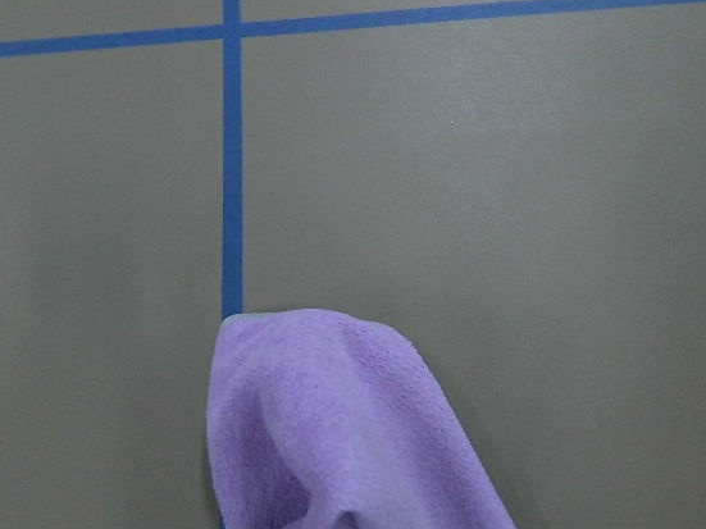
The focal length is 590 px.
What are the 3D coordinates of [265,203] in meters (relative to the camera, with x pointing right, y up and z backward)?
(-0.045, 0.031, -0.304)

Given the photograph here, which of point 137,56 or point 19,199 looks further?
point 137,56

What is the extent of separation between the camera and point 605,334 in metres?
0.28

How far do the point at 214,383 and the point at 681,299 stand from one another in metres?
0.22

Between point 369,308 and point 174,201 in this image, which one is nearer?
point 369,308

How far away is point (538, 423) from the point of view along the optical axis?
0.27m

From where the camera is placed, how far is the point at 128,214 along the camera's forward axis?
0.30 metres

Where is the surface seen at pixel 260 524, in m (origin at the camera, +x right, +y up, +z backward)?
(-0.038, -0.108, -0.245)

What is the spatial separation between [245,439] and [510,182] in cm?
18.0

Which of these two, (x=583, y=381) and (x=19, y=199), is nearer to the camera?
(x=583, y=381)

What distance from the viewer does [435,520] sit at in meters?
0.24

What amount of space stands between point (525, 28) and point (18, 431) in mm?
331

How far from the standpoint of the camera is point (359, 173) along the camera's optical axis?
12.10 inches

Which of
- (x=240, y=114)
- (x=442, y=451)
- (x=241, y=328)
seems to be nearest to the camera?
(x=442, y=451)

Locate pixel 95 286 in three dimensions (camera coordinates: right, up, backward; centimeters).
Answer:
(-12.7, -1.1, -29.4)

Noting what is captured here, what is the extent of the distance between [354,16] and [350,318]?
0.18 metres

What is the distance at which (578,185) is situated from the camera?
0.990 ft

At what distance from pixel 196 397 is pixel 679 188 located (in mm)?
260

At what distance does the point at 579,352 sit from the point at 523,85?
0.15 m

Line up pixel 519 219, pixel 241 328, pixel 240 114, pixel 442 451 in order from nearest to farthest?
pixel 442 451
pixel 241 328
pixel 519 219
pixel 240 114

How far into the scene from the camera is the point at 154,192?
30.8 cm

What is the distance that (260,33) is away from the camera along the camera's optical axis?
336mm

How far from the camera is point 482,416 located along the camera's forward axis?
268 mm
